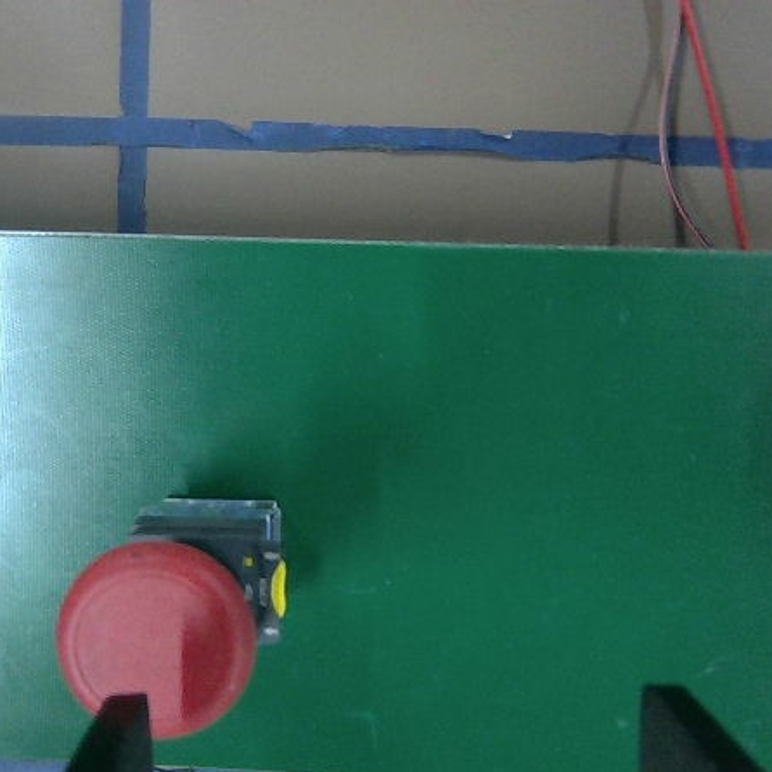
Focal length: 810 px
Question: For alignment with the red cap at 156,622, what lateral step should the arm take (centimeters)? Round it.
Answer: Left 5 centimeters.

